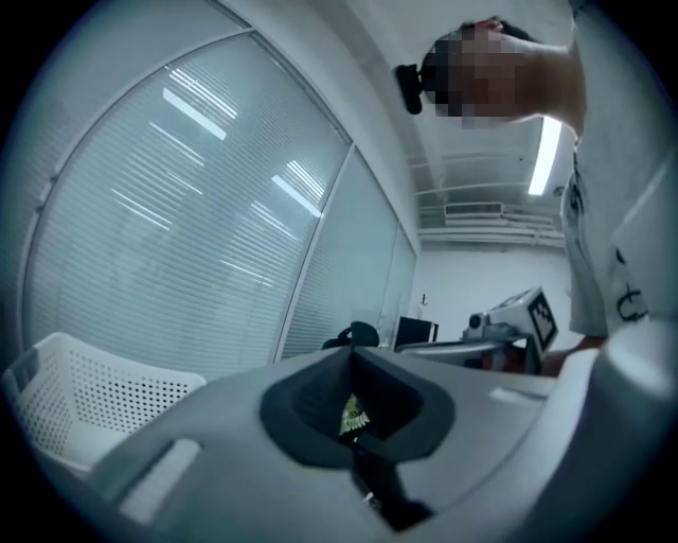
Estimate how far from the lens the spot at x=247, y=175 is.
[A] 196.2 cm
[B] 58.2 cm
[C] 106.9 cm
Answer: [B]
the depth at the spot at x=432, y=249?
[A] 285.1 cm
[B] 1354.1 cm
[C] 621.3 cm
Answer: [A]
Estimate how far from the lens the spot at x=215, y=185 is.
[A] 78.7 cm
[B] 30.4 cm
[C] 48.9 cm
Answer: [C]
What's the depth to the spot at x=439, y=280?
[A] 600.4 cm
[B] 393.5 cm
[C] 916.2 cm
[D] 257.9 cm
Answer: [D]
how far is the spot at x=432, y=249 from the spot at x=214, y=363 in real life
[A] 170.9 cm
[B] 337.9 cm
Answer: [B]
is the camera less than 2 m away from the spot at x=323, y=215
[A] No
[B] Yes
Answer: [B]
